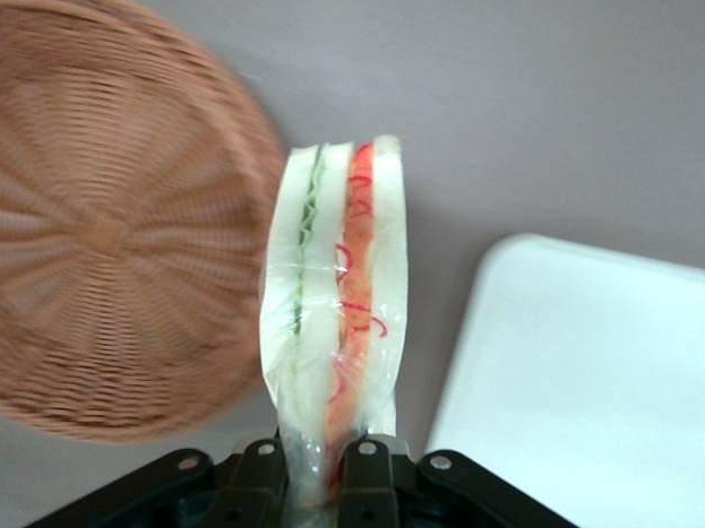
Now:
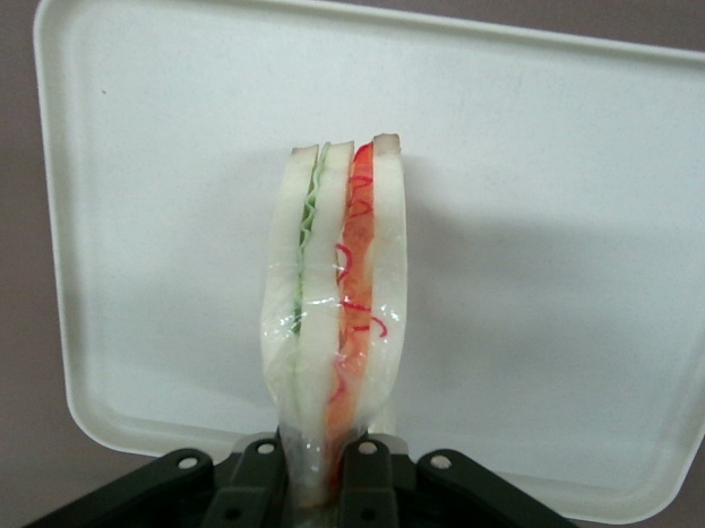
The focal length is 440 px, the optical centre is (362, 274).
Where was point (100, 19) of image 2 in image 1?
[519, 254]
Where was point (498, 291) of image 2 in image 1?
out of view
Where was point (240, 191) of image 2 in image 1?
[580, 362]
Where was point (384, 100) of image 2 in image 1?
[693, 316]
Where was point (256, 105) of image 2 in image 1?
[607, 312]
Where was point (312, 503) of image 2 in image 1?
moved
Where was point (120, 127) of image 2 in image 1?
[509, 316]
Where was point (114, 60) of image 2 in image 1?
[520, 277]
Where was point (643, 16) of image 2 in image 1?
out of view
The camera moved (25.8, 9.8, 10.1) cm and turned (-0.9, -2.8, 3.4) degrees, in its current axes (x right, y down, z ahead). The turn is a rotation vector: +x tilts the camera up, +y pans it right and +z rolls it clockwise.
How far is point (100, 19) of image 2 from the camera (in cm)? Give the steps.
Match in image 1: (519, 254)
Lens distortion: small
Corrected for the turn = (519, 254) rotated by (0.9, 2.8, -3.4) degrees = (542, 237)
Shift in x = 542 - 100 = 442 px
Pixels from centre = 542 - 362 = 180 px
Depth = (focal length * move right - pixels from centre * move ahead) / shift = (440 * 25.8 - 180 * 10.1) / 442 = (11352 - 1818) / 442 = 9534 / 442 = 21.6 cm
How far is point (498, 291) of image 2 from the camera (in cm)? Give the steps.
Match in image 1: out of view, so can't triangulate
Depth by eye ≈ 24.3 cm
